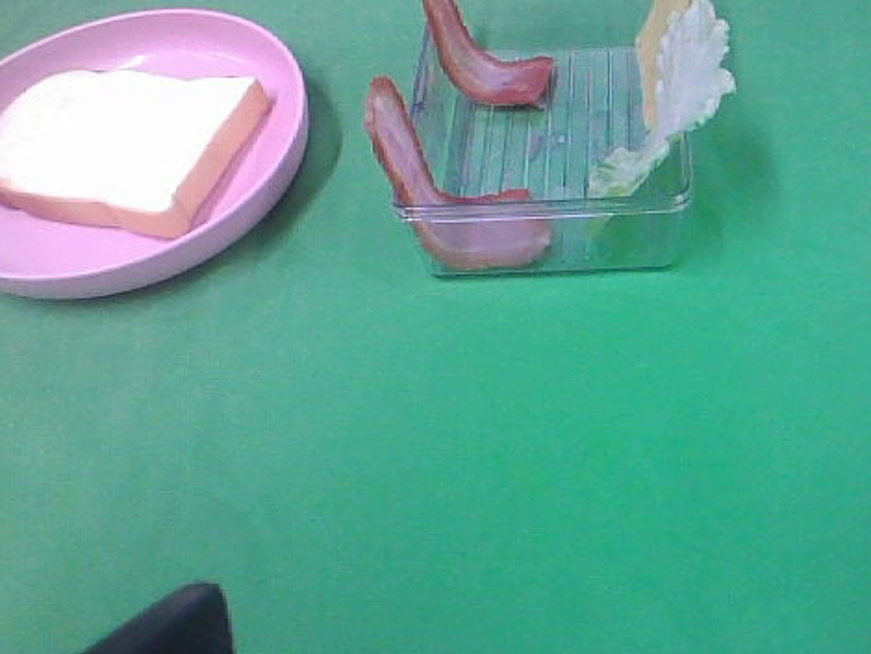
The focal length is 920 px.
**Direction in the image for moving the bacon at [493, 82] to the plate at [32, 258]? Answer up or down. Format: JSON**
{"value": "down"}

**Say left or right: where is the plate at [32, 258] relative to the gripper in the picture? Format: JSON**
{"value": "left"}

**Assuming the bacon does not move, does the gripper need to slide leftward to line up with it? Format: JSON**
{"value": true}

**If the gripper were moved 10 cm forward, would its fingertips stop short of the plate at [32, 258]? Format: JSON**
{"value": true}

